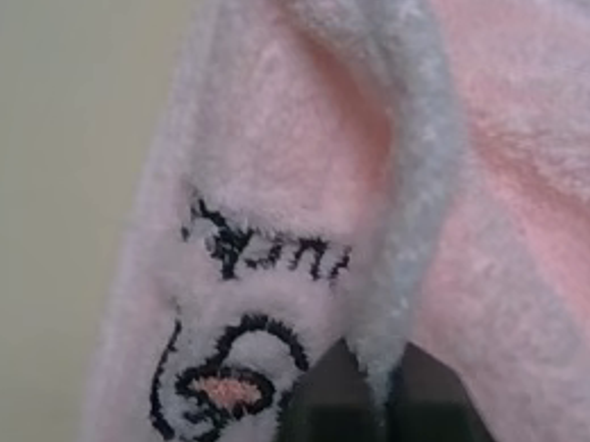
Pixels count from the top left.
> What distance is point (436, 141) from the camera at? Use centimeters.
13.2 centimeters
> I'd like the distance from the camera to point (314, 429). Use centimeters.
10.1 centimeters
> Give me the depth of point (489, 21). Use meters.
0.145 meters
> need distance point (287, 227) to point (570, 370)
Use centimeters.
4.8 centimeters
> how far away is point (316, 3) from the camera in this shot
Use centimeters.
13.7 centimeters
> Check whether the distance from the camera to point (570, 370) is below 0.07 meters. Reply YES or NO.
NO
